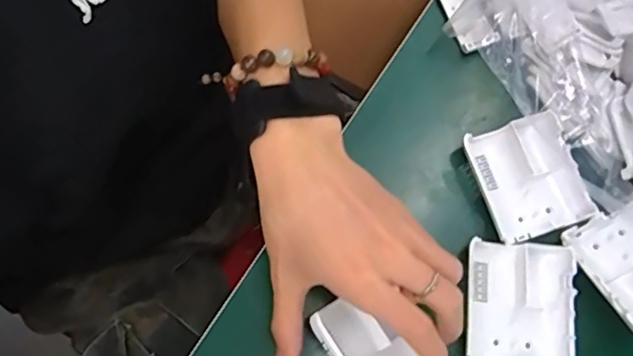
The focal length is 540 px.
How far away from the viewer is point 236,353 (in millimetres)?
358

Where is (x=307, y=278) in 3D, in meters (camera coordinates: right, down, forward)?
(-0.005, 0.056, 0.301)

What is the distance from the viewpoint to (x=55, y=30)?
22.5 cm

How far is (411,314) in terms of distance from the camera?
0.291 metres

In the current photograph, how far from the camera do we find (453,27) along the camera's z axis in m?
0.404

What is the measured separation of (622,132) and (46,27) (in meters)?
0.351

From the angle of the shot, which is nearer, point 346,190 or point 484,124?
point 346,190

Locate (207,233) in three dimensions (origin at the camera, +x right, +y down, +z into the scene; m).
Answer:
(-0.103, 0.053, 0.514)

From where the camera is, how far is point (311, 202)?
291 mm

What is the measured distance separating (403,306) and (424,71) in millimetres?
196

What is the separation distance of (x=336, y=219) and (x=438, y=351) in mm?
96

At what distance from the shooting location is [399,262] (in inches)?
11.66

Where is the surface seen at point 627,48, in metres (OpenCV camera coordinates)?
(0.220, -0.091, 0.382)

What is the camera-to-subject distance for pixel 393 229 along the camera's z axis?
0.301 metres

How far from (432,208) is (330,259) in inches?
5.08

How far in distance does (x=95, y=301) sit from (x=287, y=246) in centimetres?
23.9

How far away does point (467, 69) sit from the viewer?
0.399m

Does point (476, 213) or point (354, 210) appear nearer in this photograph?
point (354, 210)

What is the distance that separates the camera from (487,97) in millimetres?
393

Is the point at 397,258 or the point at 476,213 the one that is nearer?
the point at 397,258

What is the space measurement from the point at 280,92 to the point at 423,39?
159mm

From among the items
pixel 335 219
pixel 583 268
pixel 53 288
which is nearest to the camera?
pixel 335 219

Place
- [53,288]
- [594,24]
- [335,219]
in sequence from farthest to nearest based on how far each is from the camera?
[53,288] > [594,24] > [335,219]
